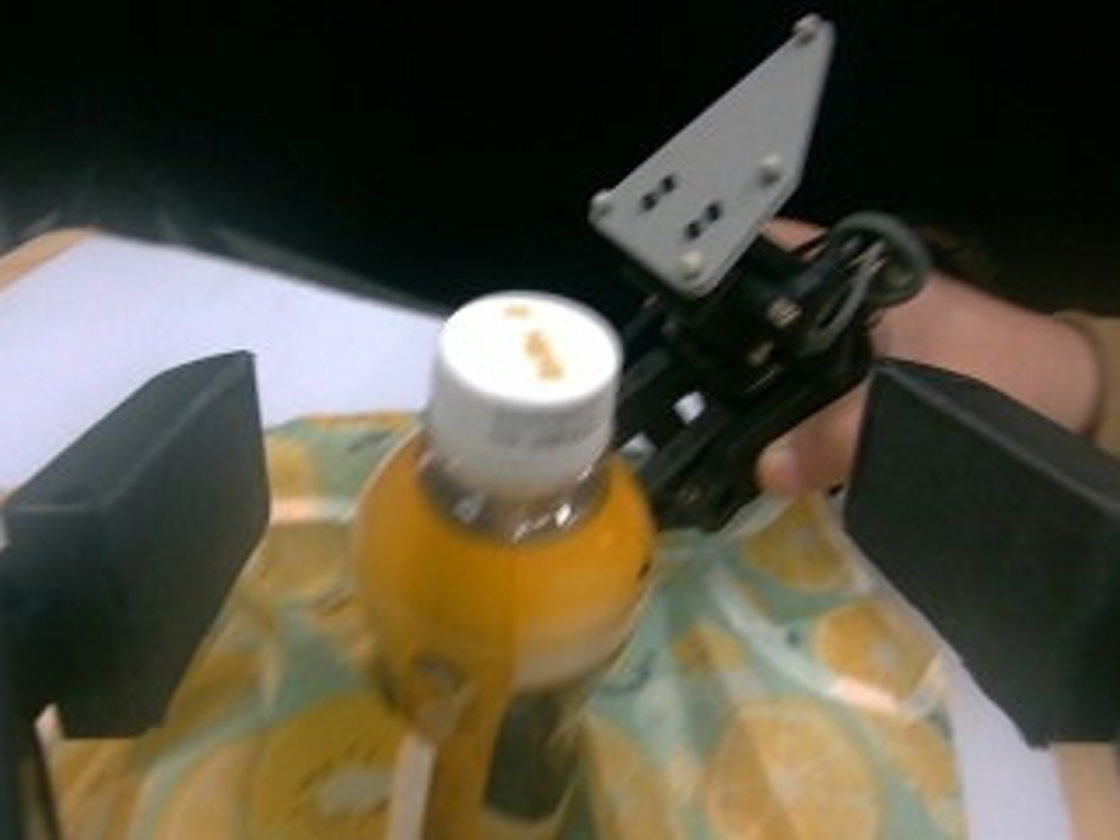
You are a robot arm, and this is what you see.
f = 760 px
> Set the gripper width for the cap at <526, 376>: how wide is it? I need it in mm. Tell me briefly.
Width-wise, the cap at <526, 376> comes in at 29 mm.
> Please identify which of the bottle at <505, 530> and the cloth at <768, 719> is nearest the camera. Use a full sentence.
Out of the bottle at <505, 530> and the cloth at <768, 719>, closest to the camera is the bottle.
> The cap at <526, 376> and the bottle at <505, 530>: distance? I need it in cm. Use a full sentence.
The cap at <526, 376> and the bottle at <505, 530> are 2.7 cm apart.
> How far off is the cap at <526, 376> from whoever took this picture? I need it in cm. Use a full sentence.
The camera sees the cap at <526, 376> at a depth of 11.7 cm.
